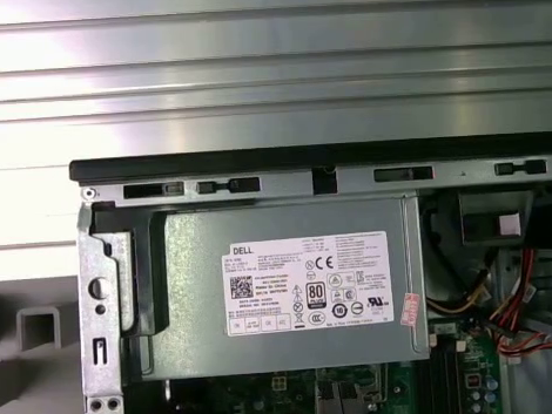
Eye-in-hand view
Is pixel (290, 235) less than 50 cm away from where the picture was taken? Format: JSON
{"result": true}
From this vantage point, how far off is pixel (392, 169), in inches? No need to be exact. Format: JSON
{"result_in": 8}
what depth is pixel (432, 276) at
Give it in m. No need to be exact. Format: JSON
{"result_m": 0.36}
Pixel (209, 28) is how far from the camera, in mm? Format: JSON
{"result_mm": 391}
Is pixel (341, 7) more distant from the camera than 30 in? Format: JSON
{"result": false}
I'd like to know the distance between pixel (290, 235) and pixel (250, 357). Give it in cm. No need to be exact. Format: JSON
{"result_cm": 6}
